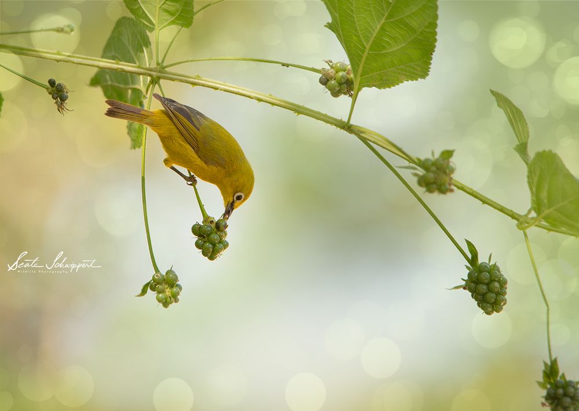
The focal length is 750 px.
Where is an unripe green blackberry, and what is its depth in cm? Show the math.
Location: (487, 287)
Opposite edges: (477, 262), (497, 312)
Size in pixels = √((497 - 477)² + (312 - 262)²) = 54 px
True size ≈ 2.8 cm
Depth = focal length × true size / size in pixels = 750 × 2.8 / 54 = 38.9 cm
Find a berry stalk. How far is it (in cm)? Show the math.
Location: (541, 291)
Opposite edges: (526, 231), (552, 362)
Size in pixels = √((552 - 526)² + (362 - 231)²) = 134 px
True size ≈ 7.3 cm
Depth = focal length × true size / size in pixels = 750 × 7.3 / 134 = 40.9 cm
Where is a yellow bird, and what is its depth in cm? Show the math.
Location: (195, 146)
Opposite edges: (107, 100), (252, 189)
Size in pixels = √((252 - 107)² + (189 - 100)²) = 170 px
True size ≈ 11.7 cm
Depth = focal length × true size / size in pixels = 750 × 11.7 / 170 = 51.6 cm
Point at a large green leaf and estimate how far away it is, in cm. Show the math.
Location: (122, 83)
Opposite edges: (125, 17), (131, 148)
Size in pixels = √((131 - 125)² + (148 - 17)²) = 131 px
True size ≈ 8.1 cm
Depth = focal length × true size / size in pixels = 750 × 8.1 / 131 = 46.4 cm
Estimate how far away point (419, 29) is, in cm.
37.1
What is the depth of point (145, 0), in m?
0.43
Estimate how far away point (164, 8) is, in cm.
43.5
